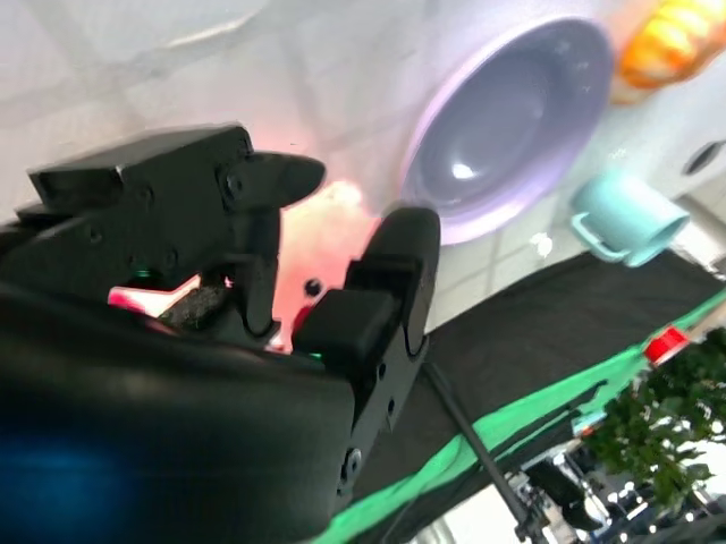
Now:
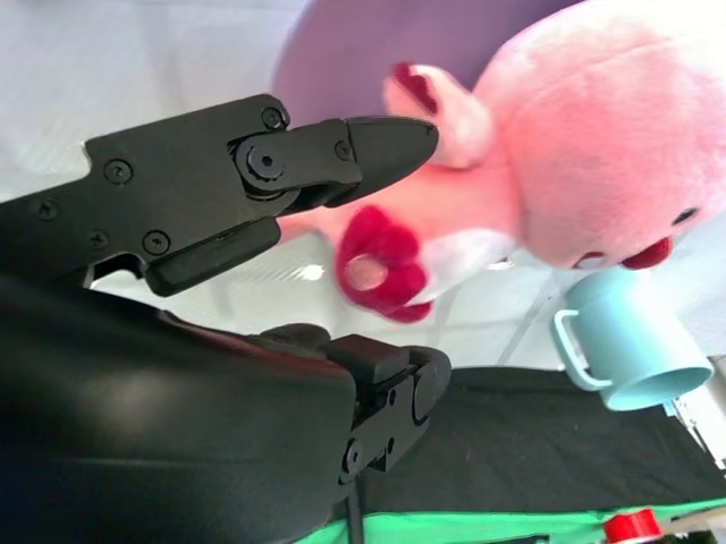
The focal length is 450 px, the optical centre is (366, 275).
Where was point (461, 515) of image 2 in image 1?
[540, 391]
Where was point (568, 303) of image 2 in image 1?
[576, 209]
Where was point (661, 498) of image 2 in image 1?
[678, 313]
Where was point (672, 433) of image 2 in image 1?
[668, 262]
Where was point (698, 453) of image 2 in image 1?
[691, 268]
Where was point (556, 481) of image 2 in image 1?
[598, 335]
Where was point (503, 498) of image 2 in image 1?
[565, 365]
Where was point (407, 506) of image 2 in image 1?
[499, 402]
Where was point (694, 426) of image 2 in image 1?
[682, 250]
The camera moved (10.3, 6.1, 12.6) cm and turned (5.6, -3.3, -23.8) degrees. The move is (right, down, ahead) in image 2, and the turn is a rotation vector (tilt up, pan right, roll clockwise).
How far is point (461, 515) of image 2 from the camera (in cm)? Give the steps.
Same point in image 1: (540, 391)
Lens distortion: small
With the camera's turn undone = (540, 391) rotated by (-5.6, 3.3, 23.8) degrees = (502, 512)
Disparity in x = 502 - 461 = 41 px
Pixels from centre = 502 - 366 = 136 px
Depth = (focal length * move right - pixels from centre * move ahead) / disparity = (450 * 10.3 - 136 * 12.6) / 41 = (4635 - 1713.6) / 41 = 2921.4 / 41 = 71.3 cm
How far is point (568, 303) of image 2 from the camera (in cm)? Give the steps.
Same point in image 1: (576, 209)
Lens distortion: small
With the camera's turn undone = (576, 209) rotated by (-5.6, 3.3, 23.8) degrees = (608, 349)
Disparity in y = 349 - 303 = 46 px
Pixels from centre = 349 - 275 = 74 px
Depth = (focal length * move down - pixels from centre * move ahead) / disparity = (450 * 6.1 - 74 * 12.6) / 46 = (2745 - 932.4) / 46 = 1812.6 / 46 = 39.4 cm
